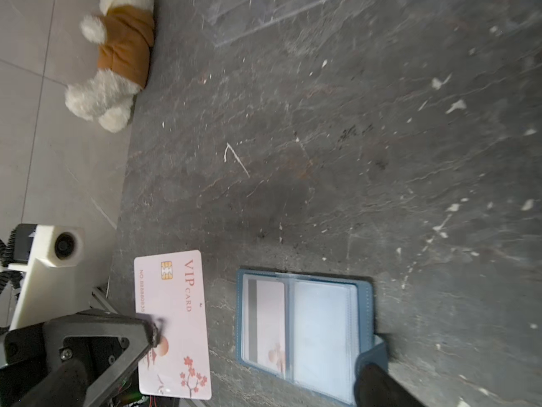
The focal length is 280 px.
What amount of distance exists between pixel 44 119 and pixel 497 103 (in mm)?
726

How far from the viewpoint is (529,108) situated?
222 mm

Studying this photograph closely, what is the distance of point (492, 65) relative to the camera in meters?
0.237

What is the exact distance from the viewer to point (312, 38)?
0.335m

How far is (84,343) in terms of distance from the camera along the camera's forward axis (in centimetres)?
18.2

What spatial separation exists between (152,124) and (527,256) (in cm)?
56.3

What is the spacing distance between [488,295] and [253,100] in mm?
300

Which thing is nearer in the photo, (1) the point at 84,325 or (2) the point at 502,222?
(1) the point at 84,325

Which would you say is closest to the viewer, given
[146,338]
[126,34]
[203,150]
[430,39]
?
[146,338]

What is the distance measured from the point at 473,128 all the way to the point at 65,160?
709 millimetres

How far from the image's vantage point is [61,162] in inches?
22.63

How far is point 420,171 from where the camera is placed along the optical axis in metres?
0.253

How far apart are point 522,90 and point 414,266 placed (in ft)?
0.430

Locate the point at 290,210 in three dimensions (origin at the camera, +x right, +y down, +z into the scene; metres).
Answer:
(0.018, 0.009, 0.322)

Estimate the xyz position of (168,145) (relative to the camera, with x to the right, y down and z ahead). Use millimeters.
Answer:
(-194, -101, 504)

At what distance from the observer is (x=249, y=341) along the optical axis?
319 mm

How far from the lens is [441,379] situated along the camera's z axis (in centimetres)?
22.5

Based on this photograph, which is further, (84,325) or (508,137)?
(508,137)

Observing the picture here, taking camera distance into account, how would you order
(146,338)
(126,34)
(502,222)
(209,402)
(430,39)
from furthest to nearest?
(126,34)
(209,402)
(430,39)
(502,222)
(146,338)

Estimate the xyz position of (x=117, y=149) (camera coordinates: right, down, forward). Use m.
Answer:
(-0.398, -0.129, 0.670)

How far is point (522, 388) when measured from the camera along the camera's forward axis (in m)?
0.203

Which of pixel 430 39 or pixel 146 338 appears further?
pixel 430 39
